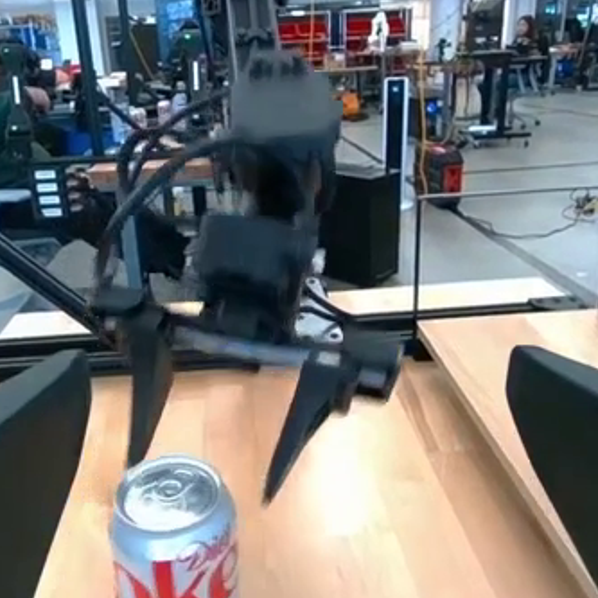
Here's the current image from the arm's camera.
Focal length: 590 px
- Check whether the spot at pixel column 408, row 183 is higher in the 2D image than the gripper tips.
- Yes
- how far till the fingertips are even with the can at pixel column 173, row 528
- Roughly 0.113 meters
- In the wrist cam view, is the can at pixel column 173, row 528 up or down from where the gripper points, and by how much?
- Down 0.145 meters
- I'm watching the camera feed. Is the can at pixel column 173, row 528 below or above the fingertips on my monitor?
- Below
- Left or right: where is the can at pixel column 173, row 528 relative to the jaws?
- Left
